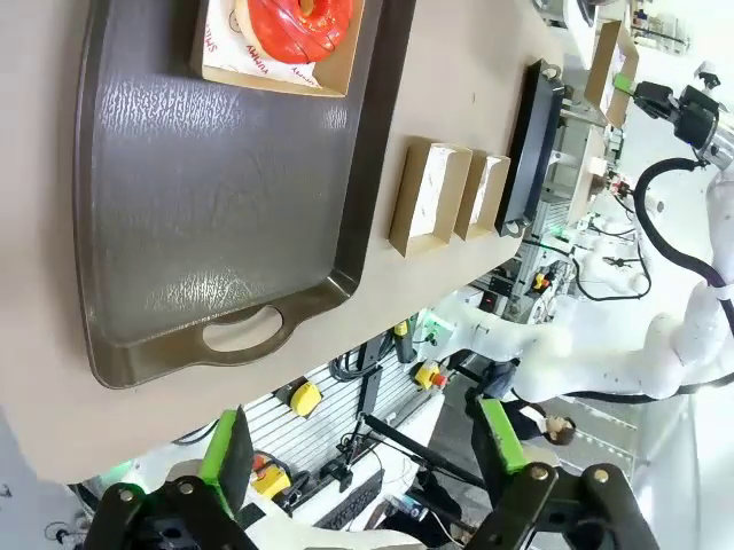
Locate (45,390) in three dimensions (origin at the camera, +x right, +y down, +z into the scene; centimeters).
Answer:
(-22.1, 7.6, 21.8)

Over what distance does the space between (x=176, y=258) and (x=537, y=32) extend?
794 millimetres

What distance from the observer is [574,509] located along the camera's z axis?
3.39 inches

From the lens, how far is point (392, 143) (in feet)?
1.460

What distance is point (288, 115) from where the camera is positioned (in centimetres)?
30.9

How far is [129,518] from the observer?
78mm

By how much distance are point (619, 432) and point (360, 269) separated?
504.7 cm

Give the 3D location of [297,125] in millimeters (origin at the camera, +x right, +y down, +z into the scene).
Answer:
(-56, -127, 322)

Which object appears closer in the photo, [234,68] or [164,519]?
[164,519]

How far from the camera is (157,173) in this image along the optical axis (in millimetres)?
241

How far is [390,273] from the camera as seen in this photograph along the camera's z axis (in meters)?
0.551

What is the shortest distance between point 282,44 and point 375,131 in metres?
0.159

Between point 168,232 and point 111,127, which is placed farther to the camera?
point 168,232

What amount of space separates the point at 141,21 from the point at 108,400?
0.266 m

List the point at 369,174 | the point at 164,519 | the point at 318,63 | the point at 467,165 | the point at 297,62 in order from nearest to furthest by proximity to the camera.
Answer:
the point at 164,519, the point at 297,62, the point at 318,63, the point at 369,174, the point at 467,165

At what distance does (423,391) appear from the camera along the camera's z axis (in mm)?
1377

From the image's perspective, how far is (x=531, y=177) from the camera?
95.7 cm
